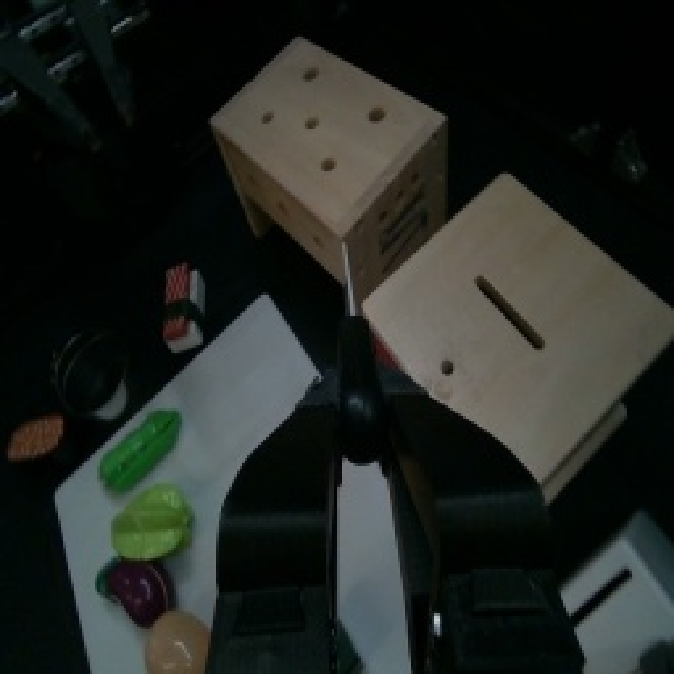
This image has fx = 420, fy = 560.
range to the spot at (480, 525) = 0.07 meters
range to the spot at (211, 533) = 0.38 meters
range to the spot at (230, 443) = 0.42 meters
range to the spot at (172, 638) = 0.31 meters
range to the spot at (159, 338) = 0.50 meters
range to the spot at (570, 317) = 0.28 meters
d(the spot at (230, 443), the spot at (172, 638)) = 0.14 meters
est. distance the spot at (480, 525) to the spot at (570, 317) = 0.24 meters
